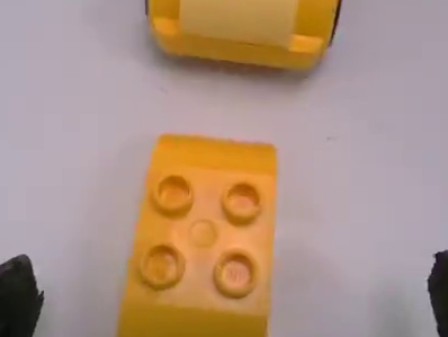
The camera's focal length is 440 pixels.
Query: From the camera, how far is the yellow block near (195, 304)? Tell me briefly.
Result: 9.0 centimeters, roughly.
